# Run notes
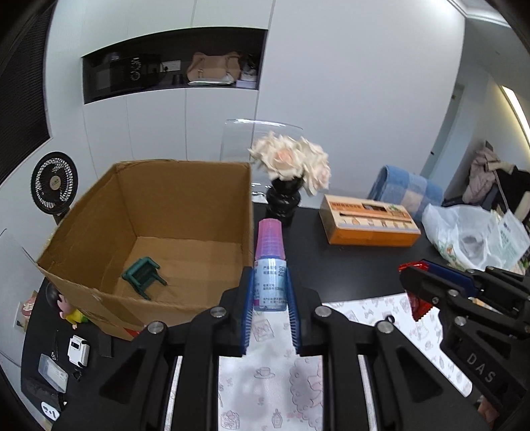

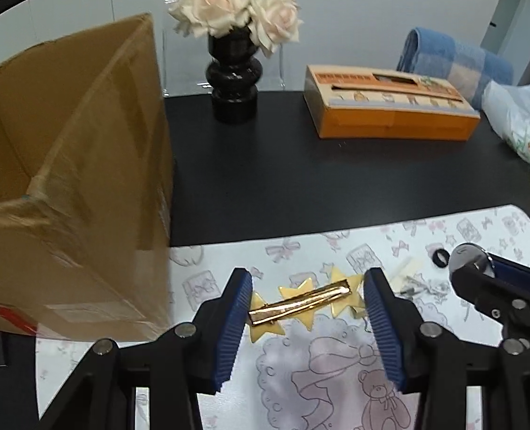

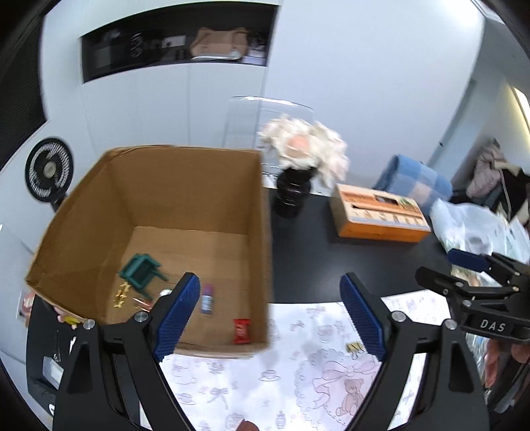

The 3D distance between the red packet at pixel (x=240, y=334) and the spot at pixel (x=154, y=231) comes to 29 centimetres.
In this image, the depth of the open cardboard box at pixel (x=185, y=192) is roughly 34 centimetres.
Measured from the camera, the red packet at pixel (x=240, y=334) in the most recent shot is 29 centimetres away.
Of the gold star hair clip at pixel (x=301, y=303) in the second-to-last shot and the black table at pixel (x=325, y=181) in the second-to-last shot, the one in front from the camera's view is the gold star hair clip.
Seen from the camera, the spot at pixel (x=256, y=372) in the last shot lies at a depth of 27 centimetres.
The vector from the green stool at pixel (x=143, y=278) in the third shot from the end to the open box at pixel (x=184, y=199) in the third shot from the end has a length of 18 centimetres.
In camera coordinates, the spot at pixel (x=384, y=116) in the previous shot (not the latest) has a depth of 41 centimetres.
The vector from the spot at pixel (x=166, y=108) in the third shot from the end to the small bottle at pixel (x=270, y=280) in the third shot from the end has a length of 126 centimetres.
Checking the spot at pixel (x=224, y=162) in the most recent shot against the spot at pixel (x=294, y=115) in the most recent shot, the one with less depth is the spot at pixel (x=224, y=162) in the most recent shot.
